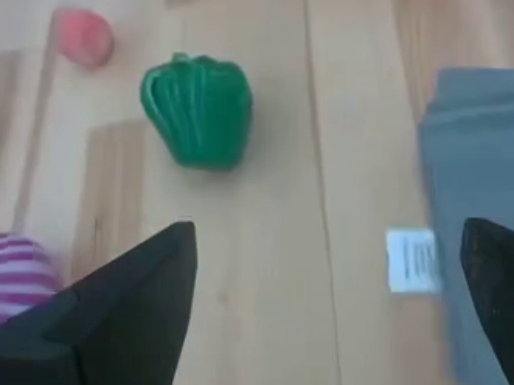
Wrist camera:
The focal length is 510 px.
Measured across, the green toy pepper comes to 2.0 in.
